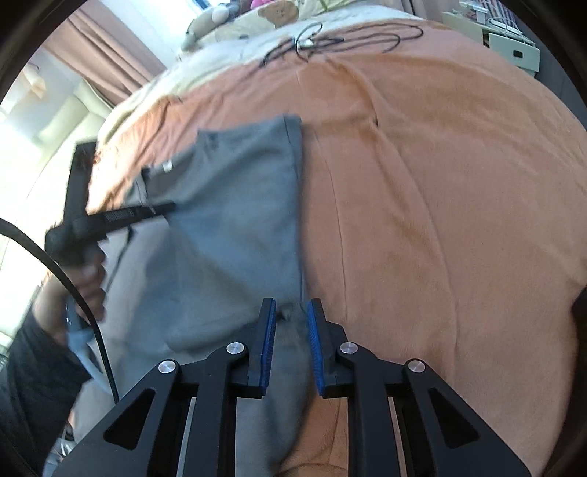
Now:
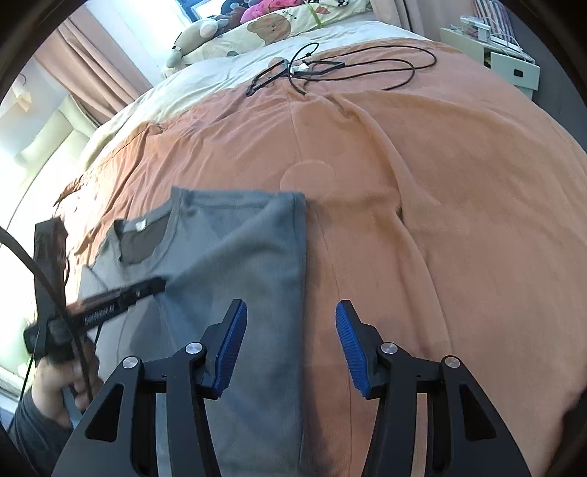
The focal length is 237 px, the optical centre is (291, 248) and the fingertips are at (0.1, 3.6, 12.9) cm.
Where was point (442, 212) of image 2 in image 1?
[410, 122]
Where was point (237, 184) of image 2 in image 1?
[253, 121]
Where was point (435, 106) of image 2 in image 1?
[408, 58]
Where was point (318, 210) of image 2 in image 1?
[315, 128]
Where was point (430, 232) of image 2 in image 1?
[400, 134]
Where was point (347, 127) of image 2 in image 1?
[338, 76]
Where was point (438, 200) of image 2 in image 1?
[407, 115]
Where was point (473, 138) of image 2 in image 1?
[439, 78]
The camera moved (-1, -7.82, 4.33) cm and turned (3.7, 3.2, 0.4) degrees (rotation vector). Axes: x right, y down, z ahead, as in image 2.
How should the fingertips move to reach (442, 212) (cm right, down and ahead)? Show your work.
In image 1: (410, 122)
Lens distortion: too large to triangulate
Estimated depth ≈ 14.1 cm
Right of the camera ≈ 10.7 cm
Down from the camera ≈ -2.6 cm
From the fingertips = (right, down, depth) - fingertips = (10.7, -2.6, 14.1) - (0.1, 3.6, 12.9) = (10.6, -6.2, 1.2) cm
Is that point where the fingertips would close? no
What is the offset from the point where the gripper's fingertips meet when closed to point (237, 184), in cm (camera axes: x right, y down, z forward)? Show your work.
In image 1: (253, 121)
Lens distortion: too large to triangulate
Estimated depth ≈ 23.0 cm
Right of the camera ≈ -5.5 cm
Down from the camera ≈ -6.5 cm
From the fingertips = (right, down, depth) - fingertips = (-5.5, -6.5, 23.0) - (0.1, 3.6, 12.9) = (-5.6, -10.1, 10.1) cm
Is that point where the fingertips would close? no
